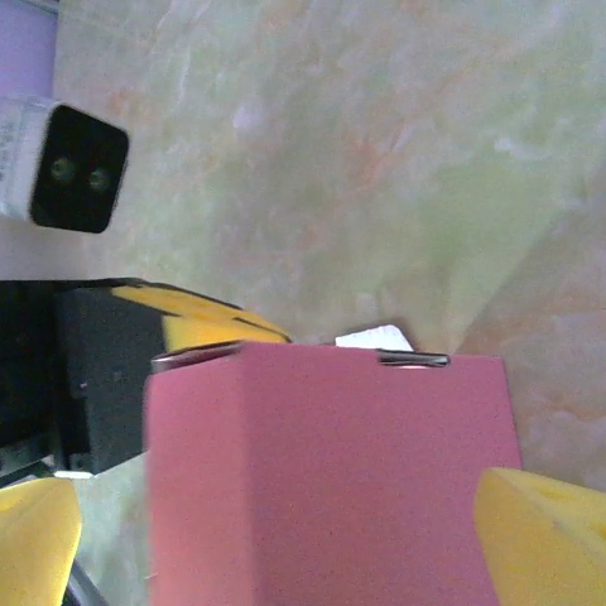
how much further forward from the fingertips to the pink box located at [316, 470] about 0.8 centimetres
